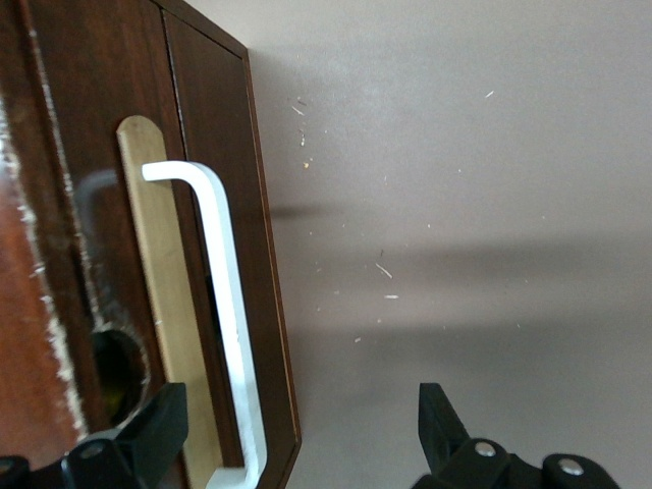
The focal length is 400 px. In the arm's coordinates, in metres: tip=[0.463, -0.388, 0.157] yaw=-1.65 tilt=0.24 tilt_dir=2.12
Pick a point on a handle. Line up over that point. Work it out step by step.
Handle: at (198, 175)
Going straight down, the gripper lands at: (356, 278)
Offset right in the image ≈ -0.047 m
Offset up in the image ≈ 0.092 m
Image right, in the arm's axes = (cos(yaw), sin(yaw)) = (cos(-1.65), sin(-1.65)) = (-0.079, -0.997)
Image up, in the arm's axes = (-sin(yaw), cos(yaw)) = (0.997, -0.079)
Move = offset right * image right + offset up * image up = -0.047 * (-0.079, -0.997) + 0.092 * (0.997, -0.079) = (0.095, 0.040) m
Target = tip + move = (0.463, -0.388) + (0.095, 0.040) = (0.558, -0.348) m
Length of the move = sqrt(0.095^2 + 0.040^2) = 0.103 m
Lined up before the move (within 0.02 m)? 0.103 >= 0.02, so no
